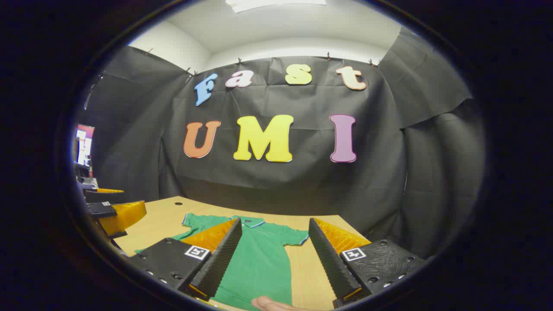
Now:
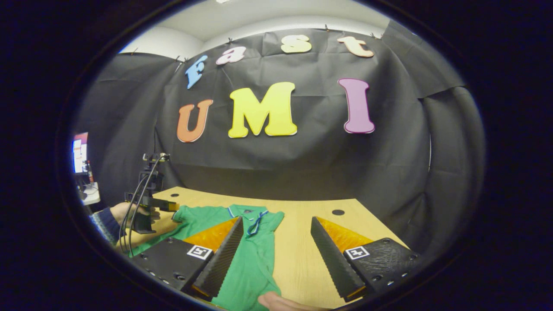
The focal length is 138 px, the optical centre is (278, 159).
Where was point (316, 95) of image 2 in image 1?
[310, 129]
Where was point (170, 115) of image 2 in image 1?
[177, 128]
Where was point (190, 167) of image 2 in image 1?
[194, 181]
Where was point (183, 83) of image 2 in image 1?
[192, 98]
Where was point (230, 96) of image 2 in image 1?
[237, 121]
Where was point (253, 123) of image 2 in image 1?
[256, 149]
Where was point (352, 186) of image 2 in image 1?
[335, 204]
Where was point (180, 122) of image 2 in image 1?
[187, 138]
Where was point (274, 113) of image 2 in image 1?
[274, 142]
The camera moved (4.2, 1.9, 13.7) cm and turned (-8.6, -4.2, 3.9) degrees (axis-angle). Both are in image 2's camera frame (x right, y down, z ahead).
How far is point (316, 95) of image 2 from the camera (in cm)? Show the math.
In image 1: (310, 129)
Lens distortion: too large to triangulate
Depth: about 58.0 cm
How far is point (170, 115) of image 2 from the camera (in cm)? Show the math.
In image 1: (177, 128)
Lens distortion: too large to triangulate
Depth: about 74.3 cm
